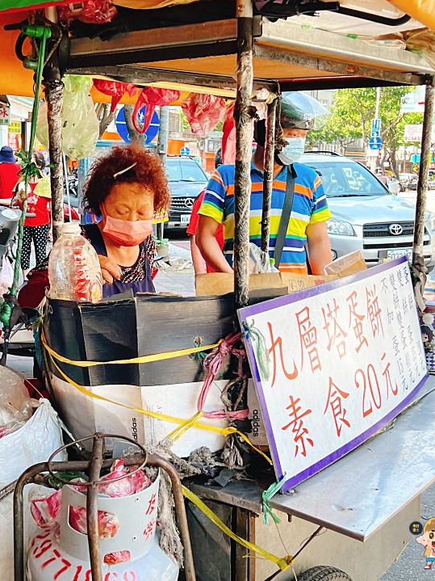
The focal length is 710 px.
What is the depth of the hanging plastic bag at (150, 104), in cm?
385.0
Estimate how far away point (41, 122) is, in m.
2.90
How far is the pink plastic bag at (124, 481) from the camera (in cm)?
179.2
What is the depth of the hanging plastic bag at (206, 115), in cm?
403.9
